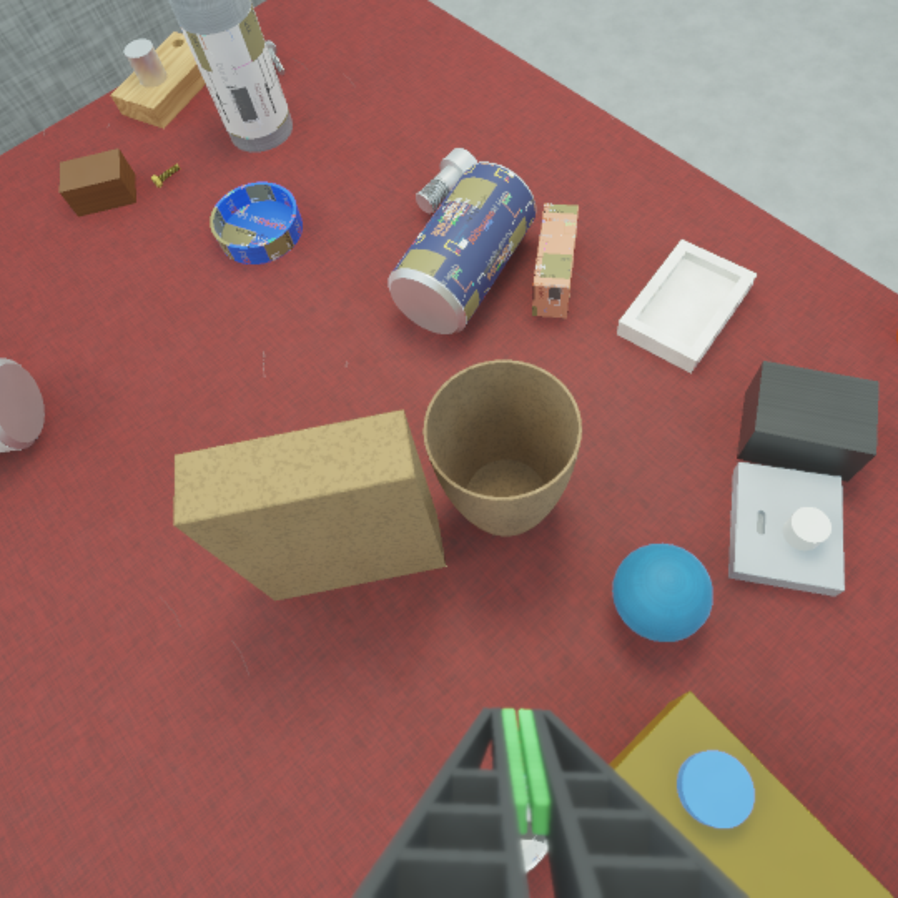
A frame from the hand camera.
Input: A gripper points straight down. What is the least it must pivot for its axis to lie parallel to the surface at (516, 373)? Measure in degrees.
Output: 2
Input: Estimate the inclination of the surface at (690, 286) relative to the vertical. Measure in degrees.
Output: 90
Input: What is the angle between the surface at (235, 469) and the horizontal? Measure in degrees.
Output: 0
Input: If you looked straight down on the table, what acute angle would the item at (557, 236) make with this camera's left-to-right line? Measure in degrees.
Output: 81
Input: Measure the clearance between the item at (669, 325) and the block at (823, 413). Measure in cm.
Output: 3.9
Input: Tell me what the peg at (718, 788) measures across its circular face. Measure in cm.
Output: 3.3
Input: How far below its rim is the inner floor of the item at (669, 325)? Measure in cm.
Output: 0.8
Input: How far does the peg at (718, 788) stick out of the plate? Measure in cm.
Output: 1.3
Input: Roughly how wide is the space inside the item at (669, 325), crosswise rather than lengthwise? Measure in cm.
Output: 4.6
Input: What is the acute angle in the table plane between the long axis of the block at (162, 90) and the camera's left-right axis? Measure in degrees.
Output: 62
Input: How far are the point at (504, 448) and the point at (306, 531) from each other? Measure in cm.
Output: 16.5
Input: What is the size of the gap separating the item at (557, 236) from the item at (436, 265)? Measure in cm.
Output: 0.6
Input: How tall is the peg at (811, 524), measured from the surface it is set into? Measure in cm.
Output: 1.6
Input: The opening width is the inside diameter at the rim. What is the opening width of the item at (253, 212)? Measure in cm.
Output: 6.8
